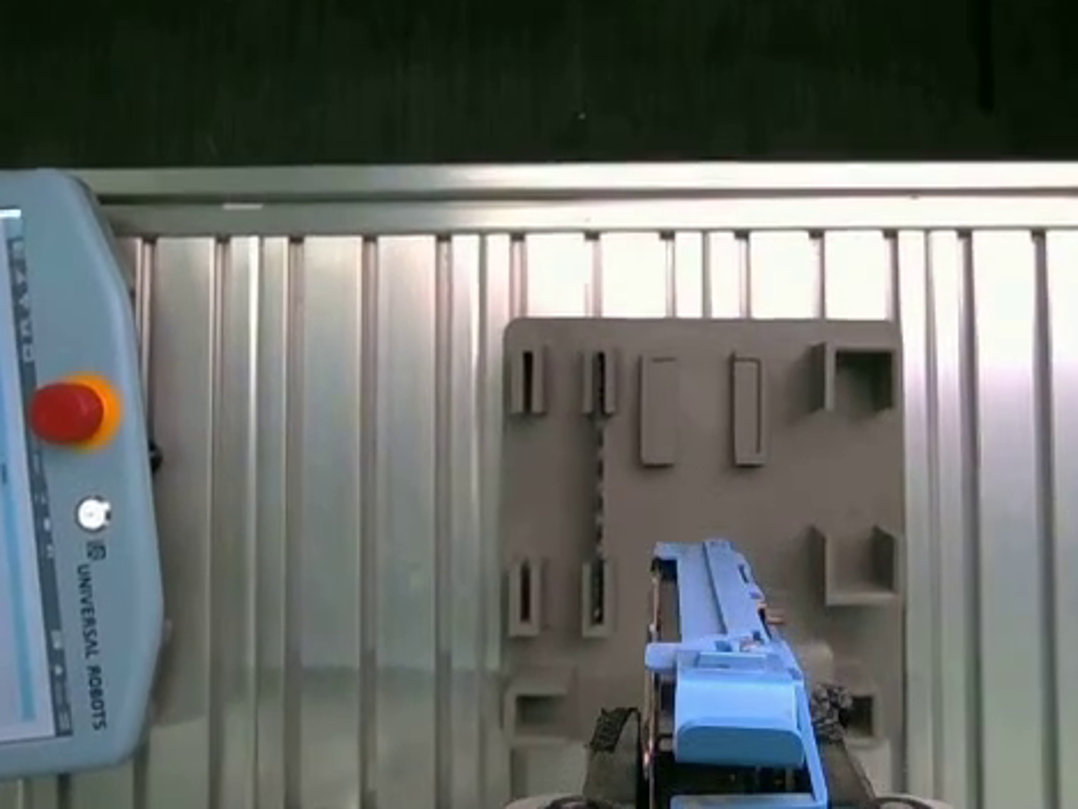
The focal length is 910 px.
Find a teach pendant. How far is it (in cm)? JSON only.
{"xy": [19, 498], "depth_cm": 44.2}
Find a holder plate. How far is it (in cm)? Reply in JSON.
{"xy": [699, 473], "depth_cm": 46.9}
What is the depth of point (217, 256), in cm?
48.5
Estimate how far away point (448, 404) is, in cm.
48.0
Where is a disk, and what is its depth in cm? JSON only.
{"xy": [722, 690], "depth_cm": 13.1}
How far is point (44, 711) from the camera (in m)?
0.440
